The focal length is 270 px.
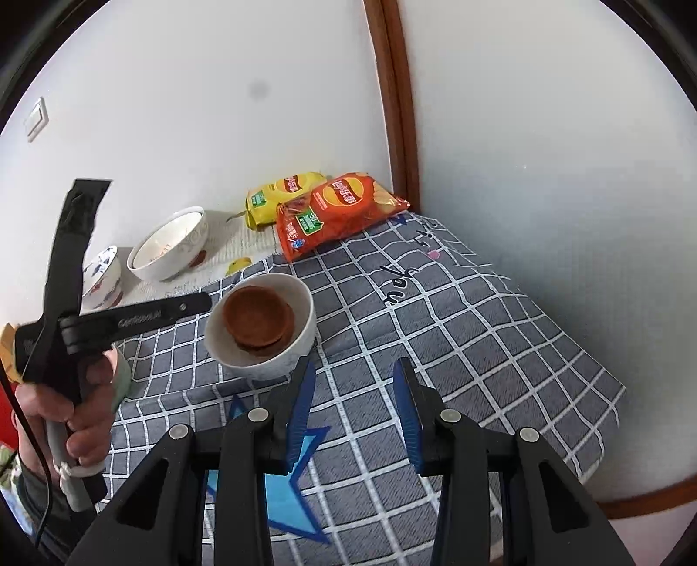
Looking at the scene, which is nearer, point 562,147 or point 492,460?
point 492,460

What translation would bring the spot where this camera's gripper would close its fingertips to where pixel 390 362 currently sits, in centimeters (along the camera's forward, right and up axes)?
(13.4, 3.5, -2.9)

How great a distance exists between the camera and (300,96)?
17.18 inches

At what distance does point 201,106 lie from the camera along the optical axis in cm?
37.3

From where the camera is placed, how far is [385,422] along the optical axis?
222mm

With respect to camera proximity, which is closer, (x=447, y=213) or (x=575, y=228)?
(x=575, y=228)

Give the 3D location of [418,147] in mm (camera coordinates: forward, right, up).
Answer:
(529, 147, 338)

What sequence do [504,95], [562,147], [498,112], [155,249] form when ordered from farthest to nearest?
[155,249]
[498,112]
[504,95]
[562,147]

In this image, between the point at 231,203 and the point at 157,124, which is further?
the point at 231,203

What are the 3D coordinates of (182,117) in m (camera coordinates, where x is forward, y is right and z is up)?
(0.371, -0.350, 0.366)

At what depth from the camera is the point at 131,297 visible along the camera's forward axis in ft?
1.397

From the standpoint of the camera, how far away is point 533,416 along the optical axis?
0.188 meters

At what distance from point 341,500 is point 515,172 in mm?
457

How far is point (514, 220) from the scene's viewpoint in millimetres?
366

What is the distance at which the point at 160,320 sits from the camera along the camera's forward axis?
0.132m

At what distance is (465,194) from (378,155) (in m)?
0.248

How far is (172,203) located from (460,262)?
59.7cm

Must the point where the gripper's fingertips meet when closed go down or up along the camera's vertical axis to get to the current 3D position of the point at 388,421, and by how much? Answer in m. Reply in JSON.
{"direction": "down", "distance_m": 0.076}

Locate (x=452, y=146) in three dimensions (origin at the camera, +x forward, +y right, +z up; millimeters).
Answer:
(422, 186, 283)

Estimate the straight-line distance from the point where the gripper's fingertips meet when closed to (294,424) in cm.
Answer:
5.6

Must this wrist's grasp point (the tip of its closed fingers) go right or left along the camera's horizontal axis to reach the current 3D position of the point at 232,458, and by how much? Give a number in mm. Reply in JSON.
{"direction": "left", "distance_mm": 33}

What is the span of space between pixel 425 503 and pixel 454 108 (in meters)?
0.548

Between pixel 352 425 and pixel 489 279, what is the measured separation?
236 millimetres

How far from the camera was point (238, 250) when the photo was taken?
17.73 inches

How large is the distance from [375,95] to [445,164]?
232 millimetres

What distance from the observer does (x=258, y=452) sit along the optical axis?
2.51 inches

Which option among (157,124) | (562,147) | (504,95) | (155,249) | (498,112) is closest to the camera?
(562,147)
